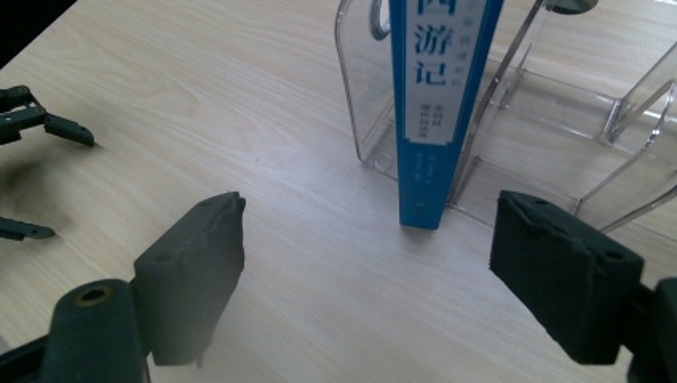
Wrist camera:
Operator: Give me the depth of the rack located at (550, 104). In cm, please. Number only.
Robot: 27.9
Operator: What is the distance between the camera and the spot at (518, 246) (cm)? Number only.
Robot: 8.6
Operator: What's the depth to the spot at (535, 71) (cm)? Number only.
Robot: 29.4
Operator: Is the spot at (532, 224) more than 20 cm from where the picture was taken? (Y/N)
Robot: N.
